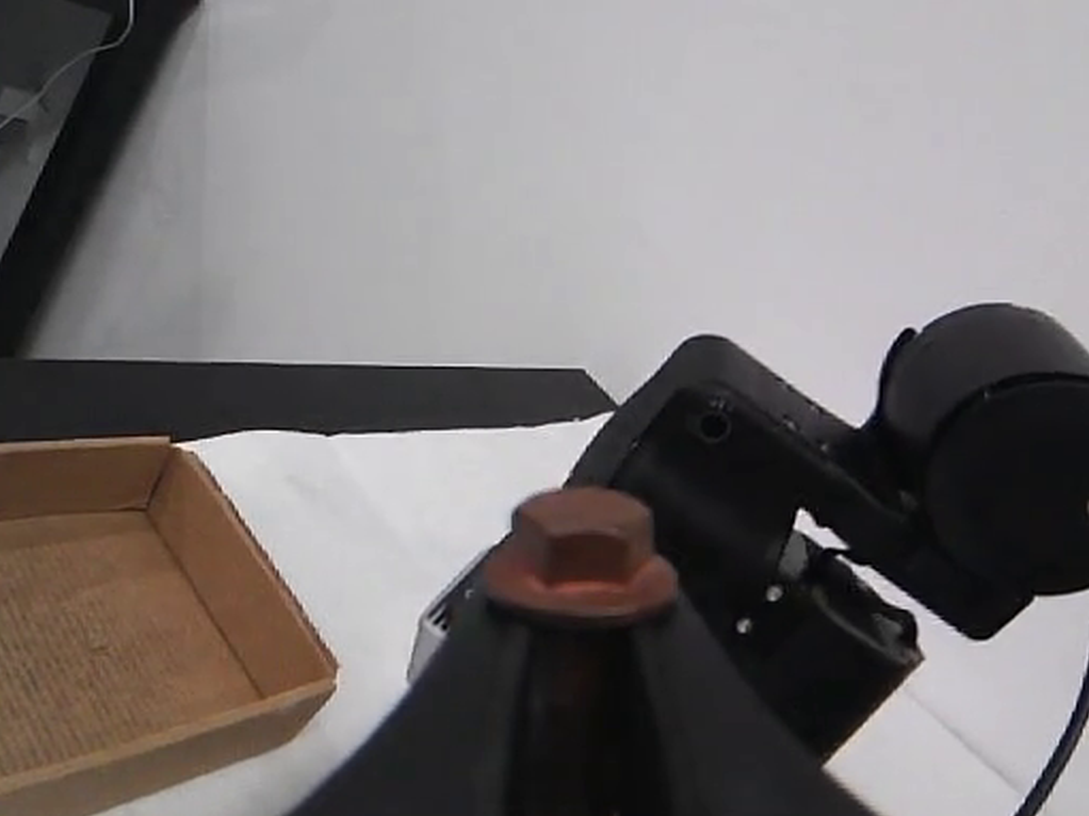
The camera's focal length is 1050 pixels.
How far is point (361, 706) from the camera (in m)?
0.499
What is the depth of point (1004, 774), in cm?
78.8
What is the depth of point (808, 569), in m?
0.299
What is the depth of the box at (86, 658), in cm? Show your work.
Real span ≈ 15.9 cm
Opposite edges: (12, 445), (135, 797)
Apparent span = √((135 − 12)² + (797 − 445)²) = 373 px
Depth = focal length × real span ÷ apparent span = 1050 × 15.9 ÷ 373 = 44.8 cm
